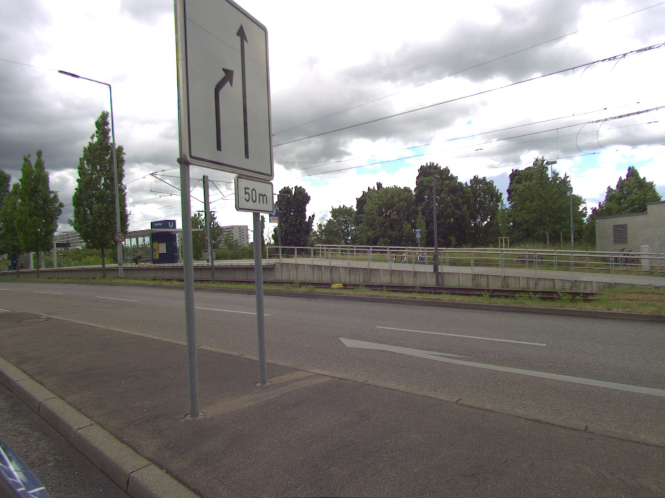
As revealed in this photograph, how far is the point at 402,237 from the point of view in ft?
148

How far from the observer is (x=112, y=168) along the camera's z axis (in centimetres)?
2626

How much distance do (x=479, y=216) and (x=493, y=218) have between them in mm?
3001

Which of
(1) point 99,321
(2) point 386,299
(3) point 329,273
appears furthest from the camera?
(3) point 329,273

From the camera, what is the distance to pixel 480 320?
8618mm

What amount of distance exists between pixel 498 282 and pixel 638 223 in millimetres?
17083

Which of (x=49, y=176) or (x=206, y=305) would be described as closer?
(x=206, y=305)

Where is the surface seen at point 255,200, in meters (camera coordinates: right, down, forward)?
(-0.77, -0.47, 4.15)

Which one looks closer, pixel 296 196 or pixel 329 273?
pixel 329 273

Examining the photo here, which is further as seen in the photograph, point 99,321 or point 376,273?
point 376,273

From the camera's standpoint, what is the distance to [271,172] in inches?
168

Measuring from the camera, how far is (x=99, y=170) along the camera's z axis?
85.8 feet

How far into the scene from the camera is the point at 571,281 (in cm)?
1497

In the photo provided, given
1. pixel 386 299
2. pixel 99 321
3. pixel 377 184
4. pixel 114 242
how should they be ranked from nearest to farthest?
1. pixel 99 321
2. pixel 386 299
3. pixel 114 242
4. pixel 377 184

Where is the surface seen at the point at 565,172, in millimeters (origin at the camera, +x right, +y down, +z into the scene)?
(16780, -5380, 29835)

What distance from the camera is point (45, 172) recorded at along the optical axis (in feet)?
110

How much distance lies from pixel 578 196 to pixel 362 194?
87.2 ft

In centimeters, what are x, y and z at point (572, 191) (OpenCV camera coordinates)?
(1739, -408, 3011)

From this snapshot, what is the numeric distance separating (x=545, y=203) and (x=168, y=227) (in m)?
29.6

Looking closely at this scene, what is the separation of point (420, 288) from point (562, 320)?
8261 mm

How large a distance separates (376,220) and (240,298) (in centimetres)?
3019

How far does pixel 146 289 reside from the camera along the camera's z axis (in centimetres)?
1898

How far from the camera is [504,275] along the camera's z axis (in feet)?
53.6
